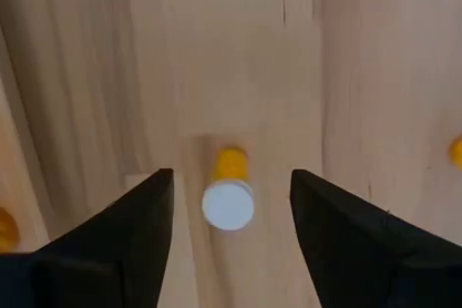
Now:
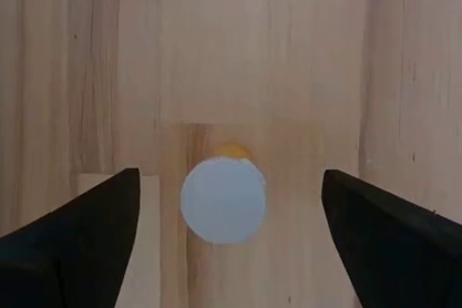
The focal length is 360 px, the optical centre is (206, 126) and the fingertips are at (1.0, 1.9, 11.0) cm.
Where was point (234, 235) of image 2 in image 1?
[238, 223]
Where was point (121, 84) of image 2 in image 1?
[146, 110]
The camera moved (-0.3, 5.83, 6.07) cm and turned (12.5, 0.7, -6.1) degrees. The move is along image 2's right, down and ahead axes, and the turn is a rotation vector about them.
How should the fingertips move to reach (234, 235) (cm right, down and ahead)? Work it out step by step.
In image 1: (238, 223)
Lens distortion: small
With the camera's turn undone = (238, 223) rotated by (-12.5, -0.7, 6.1) degrees = (220, 317)
Shift in y = 317 − 235 = 82 px
Pixels from centre = 317 − 126 = 191 px
Depth = (focal length × move down − pixels from centre × move ahead) / shift = (360 × 5.83 − 191 × 6.07) / 82 = (2098.8 − 1159.37) / 82 = 939.43 / 82 = 11.5 cm
Right of the camera = (x − centre x) × depth / focal length = (234 − 206) × 11.5 / 360 = 0.9 cm
Down from the camera = (y − centre y) × depth / focal length = (235 − 126) × 11.5 / 360 = 3.5 cm
From the fingertips = (right, down, depth) − fingertips = (0.9, 3.5, 11.5) − (1.0, 1.9, 11.0) = (-0.1, 1.6, 0.5) cm
Is that point where the fingertips would close? maybe
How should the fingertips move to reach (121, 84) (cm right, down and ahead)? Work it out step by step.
In image 1: (146, 110)
Lens distortion: small
With the camera's turn undone = (146, 110) rotated by (-12.5, -0.7, 6.1) degrees = (139, 182)
Shift in y = 182 − 84 = 98 px
Pixels from centre = 182 − 126 = 56 px
Depth = (focal length × move down − pixels from centre × move ahead) / shift = (360 × 5.83 − 56 × 6.07) / 98 = (2098.8 − 339.92) / 98 = 1758.88 / 98 = 17.9 cm
Right of the camera = (x − centre x) × depth / focal length = (121 − 206) × 17.9 / 360 = -4.2 cm
Down from the camera = (y − centre y) × depth / focal length = (84 − 126) × 17.9 / 360 = -2.1 cm
From the fingertips = (right, down, depth) − fingertips = (-4.2, -2.1, 17.9) − (1.0, 1.9, 11.0) = (-5.2, -4.0, 6.9) cm
Is that point where the fingertips would close? no
